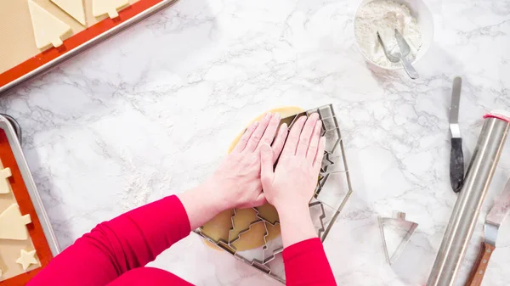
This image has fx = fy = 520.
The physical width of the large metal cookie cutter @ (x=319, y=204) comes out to 242 millimetres.
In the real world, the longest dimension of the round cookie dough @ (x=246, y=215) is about 228 millimetres.
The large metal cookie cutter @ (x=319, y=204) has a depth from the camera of 814 millimetres.
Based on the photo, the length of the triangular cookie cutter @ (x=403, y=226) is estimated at 86 millimetres.
